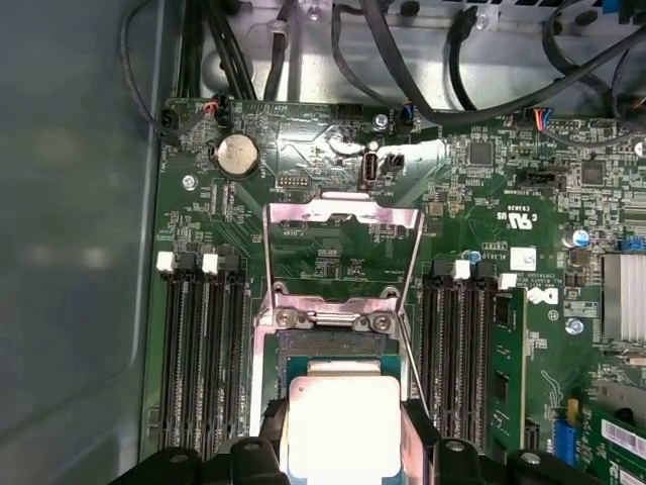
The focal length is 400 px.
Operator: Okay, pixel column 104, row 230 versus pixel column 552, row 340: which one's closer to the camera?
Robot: pixel column 104, row 230
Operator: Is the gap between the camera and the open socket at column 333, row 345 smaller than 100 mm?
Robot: Nope.
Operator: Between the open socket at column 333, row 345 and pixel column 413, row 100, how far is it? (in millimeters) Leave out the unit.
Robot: 117
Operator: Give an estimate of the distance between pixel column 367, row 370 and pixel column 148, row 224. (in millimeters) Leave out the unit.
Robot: 125
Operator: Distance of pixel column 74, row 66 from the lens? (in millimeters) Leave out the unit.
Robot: 133
